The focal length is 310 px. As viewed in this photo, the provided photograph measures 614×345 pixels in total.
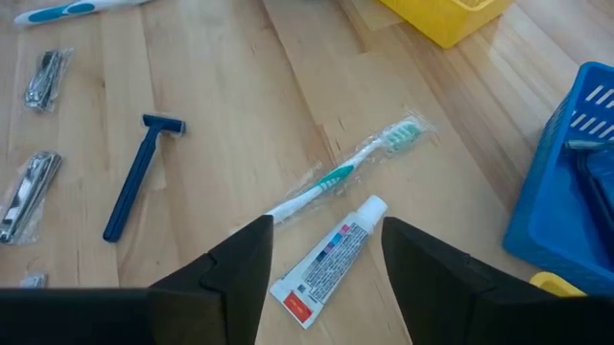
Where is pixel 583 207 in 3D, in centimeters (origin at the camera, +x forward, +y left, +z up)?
(23.4, -21.2, -2.5)

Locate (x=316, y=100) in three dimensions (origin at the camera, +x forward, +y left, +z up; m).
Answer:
(0.291, -0.011, 0.069)

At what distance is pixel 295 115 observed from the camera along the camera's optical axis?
28.5 centimetres

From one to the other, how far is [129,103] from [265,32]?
15.6 cm

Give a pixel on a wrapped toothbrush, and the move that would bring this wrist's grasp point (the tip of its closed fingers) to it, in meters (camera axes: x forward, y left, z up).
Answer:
[342, 177], offset (0.141, -0.020, 0.016)

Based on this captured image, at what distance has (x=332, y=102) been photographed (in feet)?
0.950

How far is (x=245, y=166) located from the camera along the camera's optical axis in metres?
0.265

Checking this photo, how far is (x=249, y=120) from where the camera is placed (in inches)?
11.23

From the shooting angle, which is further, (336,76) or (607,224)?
(336,76)

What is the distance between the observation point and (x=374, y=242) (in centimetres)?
23.2

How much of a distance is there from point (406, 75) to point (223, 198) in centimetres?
20.5

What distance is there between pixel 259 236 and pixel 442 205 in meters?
0.196

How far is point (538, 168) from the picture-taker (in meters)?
0.212

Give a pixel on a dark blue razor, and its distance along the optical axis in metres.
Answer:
[137,172], 0.256 metres

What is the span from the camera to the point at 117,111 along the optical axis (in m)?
0.298

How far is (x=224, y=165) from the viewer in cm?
26.7

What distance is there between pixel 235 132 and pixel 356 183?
116mm

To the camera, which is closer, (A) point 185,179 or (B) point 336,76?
(A) point 185,179

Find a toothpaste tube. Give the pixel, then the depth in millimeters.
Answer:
[326,259], 213 millimeters

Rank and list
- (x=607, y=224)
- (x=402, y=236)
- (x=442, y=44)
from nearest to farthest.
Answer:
1. (x=402, y=236)
2. (x=607, y=224)
3. (x=442, y=44)
